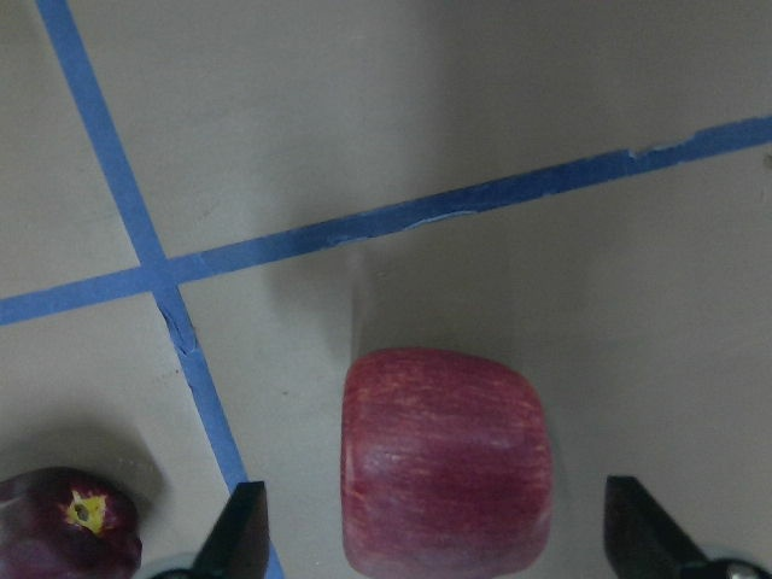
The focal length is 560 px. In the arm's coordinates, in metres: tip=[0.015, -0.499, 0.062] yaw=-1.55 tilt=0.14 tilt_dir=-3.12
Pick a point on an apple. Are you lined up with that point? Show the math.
Apple: at (446, 458)
Where the gripper would land: (432, 492)
Gap right in the picture ≈ 0.004 m
Gap up in the picture ≈ 0.009 m
Picture right, in the arm's axes = (cos(yaw), sin(yaw)) = (cos(-1.55), sin(-1.55)) = (0.021, -1.000)
Picture up, in the arm's axes = (-sin(yaw), cos(yaw)) = (1.000, 0.021)
Move = gap right × picture right + gap up × picture up = 0.004 × (0.021, -1.000) + 0.009 × (1.000, 0.021) = (0.009, -0.004) m
New position = tip + move = (0.015, -0.499) + (0.009, -0.004) = (0.024, -0.503) m
Distance to move = √(0.009² + (-0.004)²) = 0.010 m
Lined up (within 0.02 m)? 0.010 < 0.02, so yes
